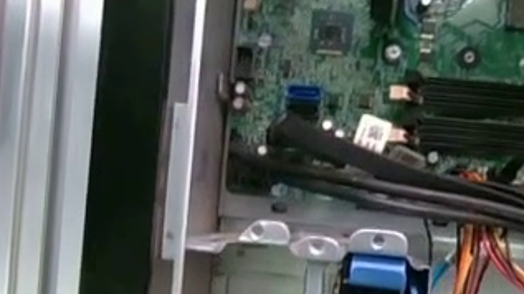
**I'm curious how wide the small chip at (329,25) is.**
A gripper closing on the small chip at (329,25) needs an opening of about 2.1 centimetres.

